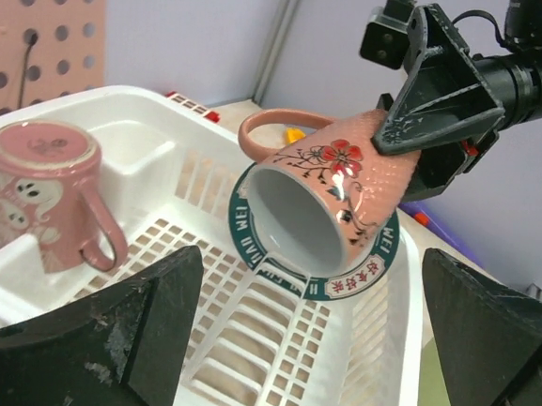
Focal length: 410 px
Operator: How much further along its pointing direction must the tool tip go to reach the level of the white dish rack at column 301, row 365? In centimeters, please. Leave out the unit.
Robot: 7.3
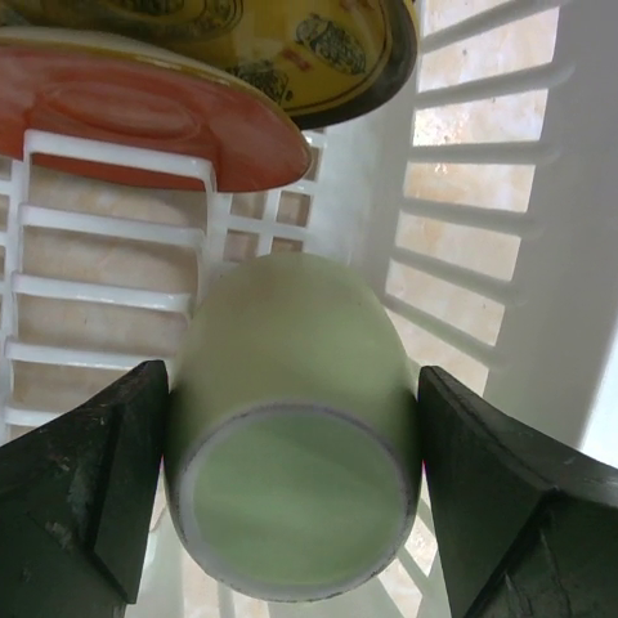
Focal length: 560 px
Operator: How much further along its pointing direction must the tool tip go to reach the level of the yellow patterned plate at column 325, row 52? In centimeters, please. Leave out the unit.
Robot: 8.1
